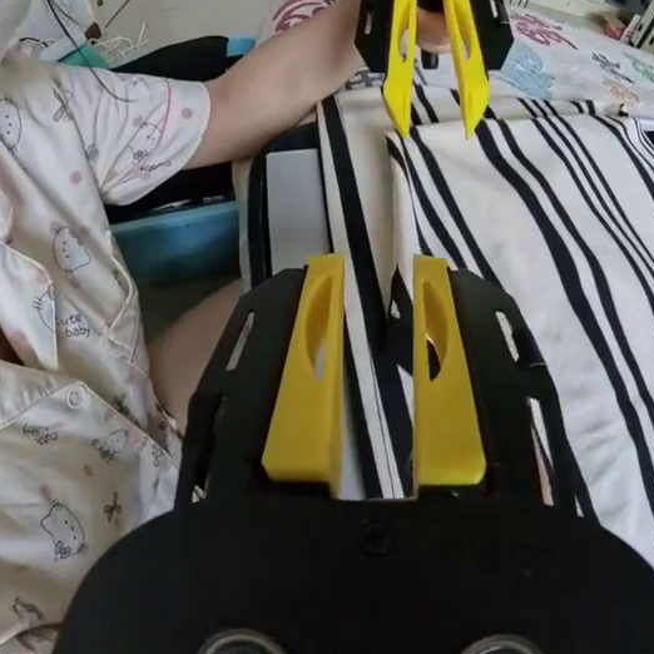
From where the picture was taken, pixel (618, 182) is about 27.4 cm away.
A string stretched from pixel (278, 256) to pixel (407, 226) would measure 10.2 cm.
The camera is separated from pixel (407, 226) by 25.6 cm.
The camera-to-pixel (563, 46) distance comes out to 42.2 cm.
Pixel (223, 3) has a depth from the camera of 167.3 cm.
